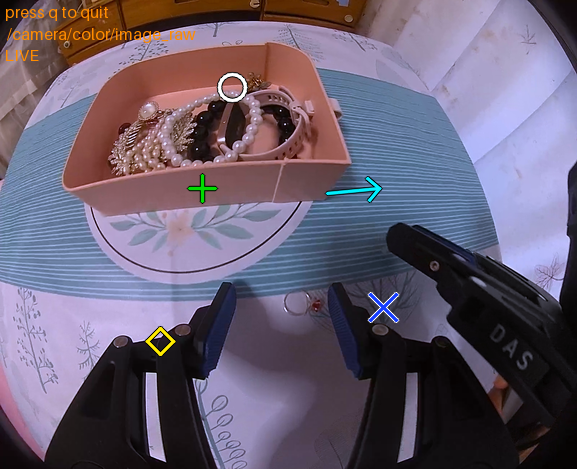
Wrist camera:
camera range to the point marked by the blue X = 13.7 cm.
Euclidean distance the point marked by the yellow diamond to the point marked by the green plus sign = 8.2 cm.
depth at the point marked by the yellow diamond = 6.5 cm.
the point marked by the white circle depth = 17.6 cm.
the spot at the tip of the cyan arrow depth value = 16.6 cm.
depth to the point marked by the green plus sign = 11.6 cm.
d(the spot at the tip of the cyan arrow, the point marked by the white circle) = 16.1 cm.
